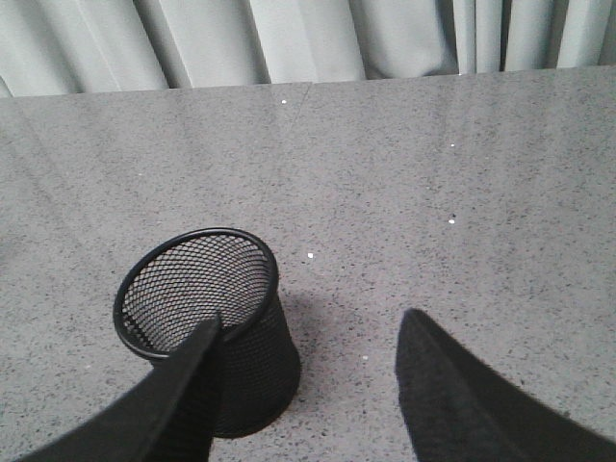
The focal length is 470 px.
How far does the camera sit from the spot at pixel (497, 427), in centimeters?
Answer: 6.6 centimeters.
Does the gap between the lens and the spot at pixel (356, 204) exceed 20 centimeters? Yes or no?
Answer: Yes.
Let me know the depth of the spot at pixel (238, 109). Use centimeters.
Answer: 60.0 centimeters.
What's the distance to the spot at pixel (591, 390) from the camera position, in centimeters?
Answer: 27.5 centimeters.
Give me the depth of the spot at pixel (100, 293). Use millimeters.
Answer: 400 millimeters.
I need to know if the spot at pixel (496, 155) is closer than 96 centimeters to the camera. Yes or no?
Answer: Yes.
